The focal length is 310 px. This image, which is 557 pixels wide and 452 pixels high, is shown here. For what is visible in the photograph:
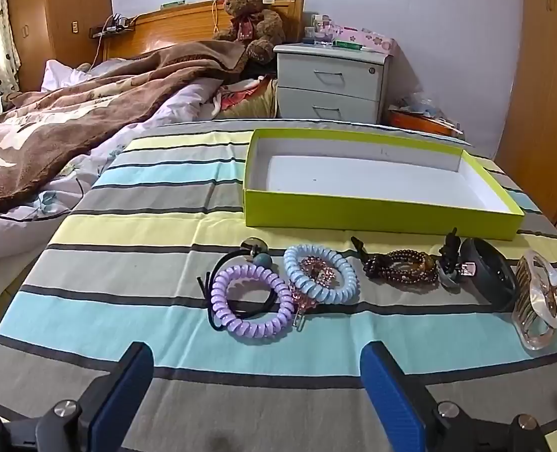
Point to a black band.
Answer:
[488, 276]

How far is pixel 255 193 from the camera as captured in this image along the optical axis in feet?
0.770

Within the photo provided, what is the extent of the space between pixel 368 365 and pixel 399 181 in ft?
0.877

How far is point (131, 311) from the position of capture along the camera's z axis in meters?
0.181

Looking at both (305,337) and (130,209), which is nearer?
(305,337)

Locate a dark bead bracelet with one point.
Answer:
(403, 266)

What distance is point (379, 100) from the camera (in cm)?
101.2

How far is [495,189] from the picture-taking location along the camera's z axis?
0.954 ft

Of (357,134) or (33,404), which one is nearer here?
(33,404)

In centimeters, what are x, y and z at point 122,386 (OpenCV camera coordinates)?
(-4.8, 4.9, 7.8)

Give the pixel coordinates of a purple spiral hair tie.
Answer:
(252, 303)

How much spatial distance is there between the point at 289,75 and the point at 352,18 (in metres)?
0.582

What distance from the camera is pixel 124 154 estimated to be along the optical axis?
388 mm

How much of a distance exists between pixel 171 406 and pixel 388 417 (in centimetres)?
11.0

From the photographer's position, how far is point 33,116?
0.934 metres

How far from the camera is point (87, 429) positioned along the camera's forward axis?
0.055m

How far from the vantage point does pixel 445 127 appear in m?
1.160

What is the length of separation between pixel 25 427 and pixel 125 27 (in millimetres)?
2249

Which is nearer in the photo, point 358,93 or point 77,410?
point 77,410

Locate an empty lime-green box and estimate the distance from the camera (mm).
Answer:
(380, 213), 242 mm

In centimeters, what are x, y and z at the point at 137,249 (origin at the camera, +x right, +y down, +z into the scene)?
(-11.3, 1.7, 22.9)

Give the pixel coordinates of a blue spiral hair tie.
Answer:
[321, 272]

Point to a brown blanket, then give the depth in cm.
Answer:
(9, 158), 58.6 cm
